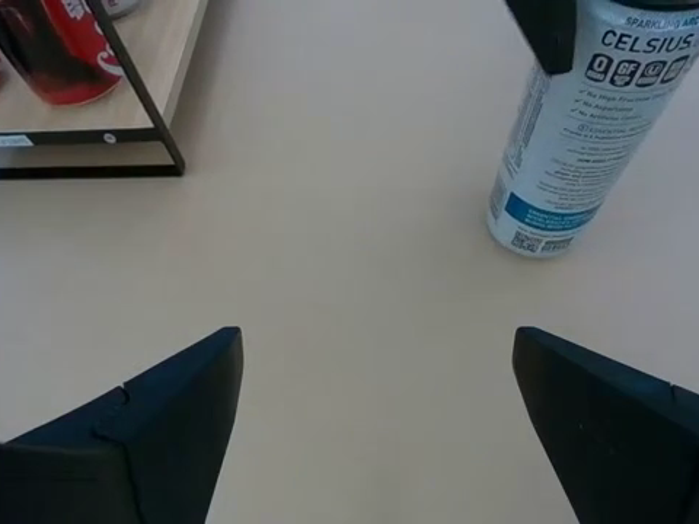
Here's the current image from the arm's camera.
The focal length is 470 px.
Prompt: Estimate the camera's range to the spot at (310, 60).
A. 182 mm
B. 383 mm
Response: B

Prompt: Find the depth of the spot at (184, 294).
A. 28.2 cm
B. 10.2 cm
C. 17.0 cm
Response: A

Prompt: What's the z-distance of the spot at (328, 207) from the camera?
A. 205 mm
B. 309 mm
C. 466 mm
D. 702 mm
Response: B

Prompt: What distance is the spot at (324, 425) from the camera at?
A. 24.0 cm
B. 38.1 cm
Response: A

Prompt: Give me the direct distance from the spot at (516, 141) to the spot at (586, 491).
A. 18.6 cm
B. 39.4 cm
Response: A

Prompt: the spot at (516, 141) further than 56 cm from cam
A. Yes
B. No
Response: B

